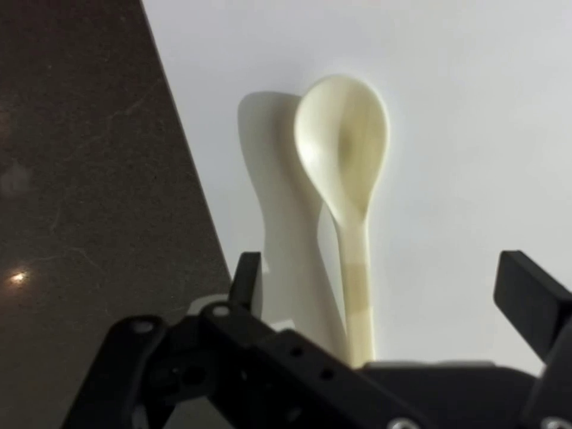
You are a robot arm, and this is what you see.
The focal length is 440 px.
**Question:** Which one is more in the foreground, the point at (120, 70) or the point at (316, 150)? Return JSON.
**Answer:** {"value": "point at (316, 150)"}

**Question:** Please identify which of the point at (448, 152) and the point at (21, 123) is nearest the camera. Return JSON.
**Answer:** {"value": "point at (448, 152)"}

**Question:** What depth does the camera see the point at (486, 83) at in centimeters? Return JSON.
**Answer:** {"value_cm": 16.9}

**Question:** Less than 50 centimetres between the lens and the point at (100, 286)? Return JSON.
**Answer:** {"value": false}

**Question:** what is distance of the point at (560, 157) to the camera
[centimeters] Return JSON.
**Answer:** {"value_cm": 17.7}

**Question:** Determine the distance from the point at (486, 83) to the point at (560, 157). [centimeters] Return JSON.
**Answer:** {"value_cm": 4.5}

